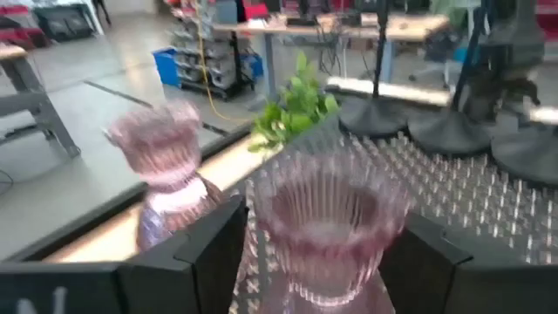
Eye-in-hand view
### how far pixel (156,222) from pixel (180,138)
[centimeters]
4.5

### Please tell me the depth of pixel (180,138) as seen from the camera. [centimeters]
12.5

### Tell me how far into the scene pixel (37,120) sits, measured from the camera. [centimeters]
219.4

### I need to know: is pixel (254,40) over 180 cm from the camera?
yes

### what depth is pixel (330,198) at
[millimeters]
98

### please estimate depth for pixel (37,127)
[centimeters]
215.9

